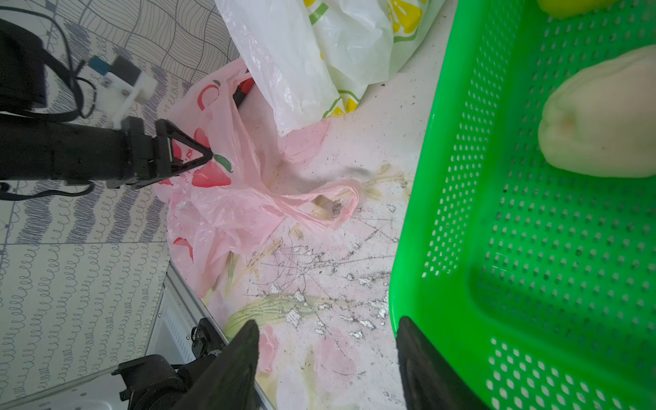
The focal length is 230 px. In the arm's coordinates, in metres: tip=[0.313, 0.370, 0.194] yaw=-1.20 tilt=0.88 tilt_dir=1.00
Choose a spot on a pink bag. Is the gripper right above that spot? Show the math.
Pink bag: pixel (226, 212)
Going straight down, the gripper lands at: (392, 300)
Error right in the image ≈ -0.240 m
Error up in the image ≈ 0.079 m
Image right, in the arm's axes = (cos(yaw), sin(yaw)) = (cos(-1.20), sin(-1.20)) = (0.362, -0.932)
Image up, in the arm's axes = (-sin(yaw), cos(yaw)) = (0.932, 0.362)
Move = error right × image right + error up × image up = -0.240 × (0.362, -0.932) + 0.079 × (0.932, 0.362) = (-0.013, 0.252) m
Goal = tip + move = (0.313, 0.370) + (-0.013, 0.252) = (0.300, 0.622) m
Distance to move = √((-0.013)² + 0.252²) = 0.252 m
Lined up (within 0.02 m)? 0.252 ≥ 0.02, so no
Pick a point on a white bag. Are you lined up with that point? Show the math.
White bag: pixel (317, 49)
Going straight down, the gripper lands at: (392, 300)
Error right in the image ≈ -0.052 m
Error up in the image ≈ 0.200 m
Image right, in the arm's axes = (cos(yaw), sin(yaw)) = (cos(-1.20), sin(-1.20)) = (0.362, -0.932)
Image up, in the arm's axes = (-sin(yaw), cos(yaw)) = (0.932, 0.362)
Move = error right × image right + error up × image up = -0.052 × (0.362, -0.932) + 0.200 × (0.932, 0.362) = (0.168, 0.121) m
Goal = tip + move = (0.313, 0.370) + (0.168, 0.121) = (0.481, 0.491) m
Distance to move = √(0.168² + 0.121²) = 0.207 m
Lined up (within 0.02 m)? 0.207 ≥ 0.02, so no
